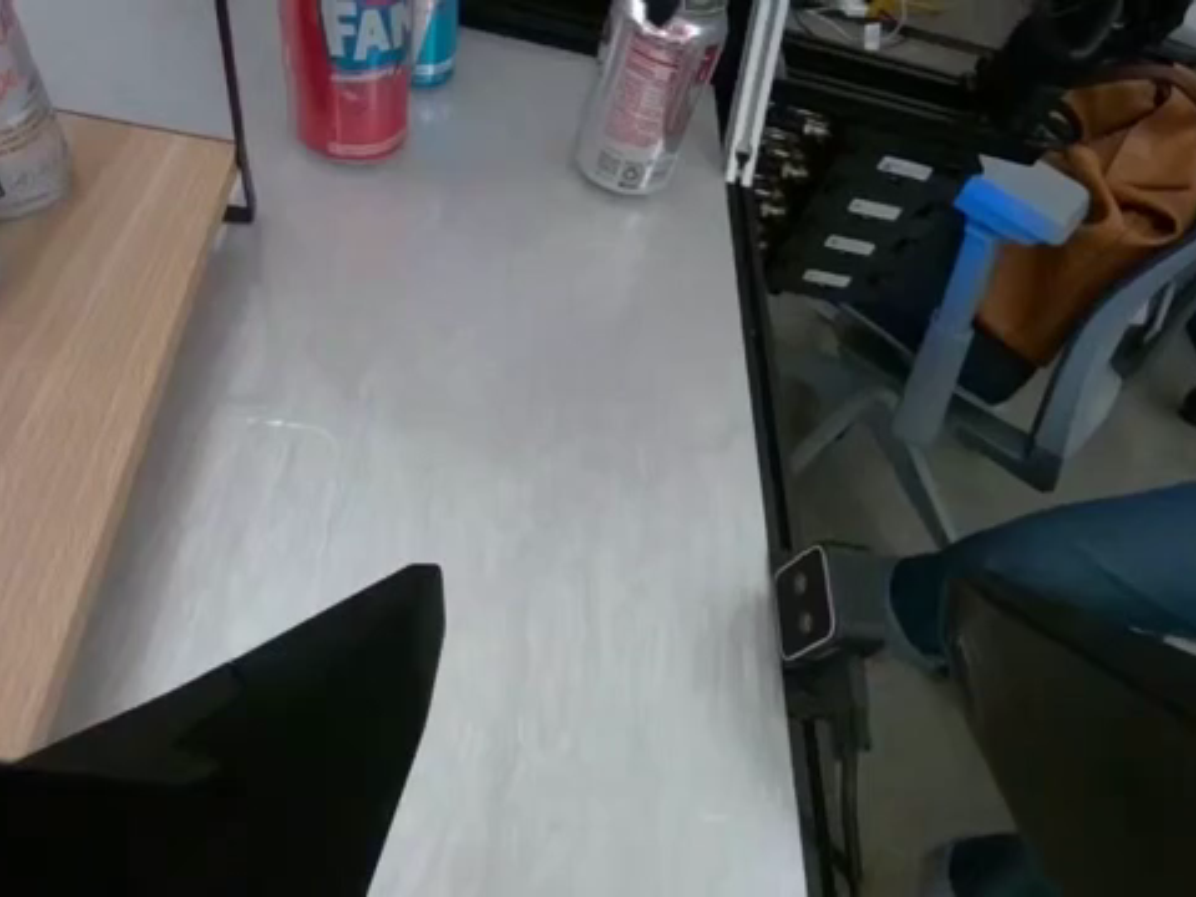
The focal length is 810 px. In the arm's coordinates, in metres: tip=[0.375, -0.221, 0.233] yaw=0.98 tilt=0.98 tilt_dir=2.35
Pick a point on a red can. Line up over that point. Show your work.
Red can: at (347, 36)
Where the gripper would land: (462, 857)
Error right in the image ≈ -0.104 m
Error up in the image ≈ 0.348 m
Image right, in the arm's axes = (cos(yaw), sin(yaw)) = (cos(0.98), sin(0.98)) = (0.557, 0.830)
Image up, in the arm's axes = (-sin(yaw), cos(yaw)) = (-0.830, 0.557)
Move = error right * image right + error up * image up = -0.104 * (0.557, 0.830) + 0.348 * (-0.830, 0.557) = (-0.347, 0.108) m
Goal = tip + move = (0.375, -0.221) + (-0.347, 0.108) = (0.028, -0.113) m
Length of the move = sqrt((-0.347)^2 + 0.108^2) = 0.363 m
Lined up before moving (within 0.02 m)? 0.363 >= 0.02, so no
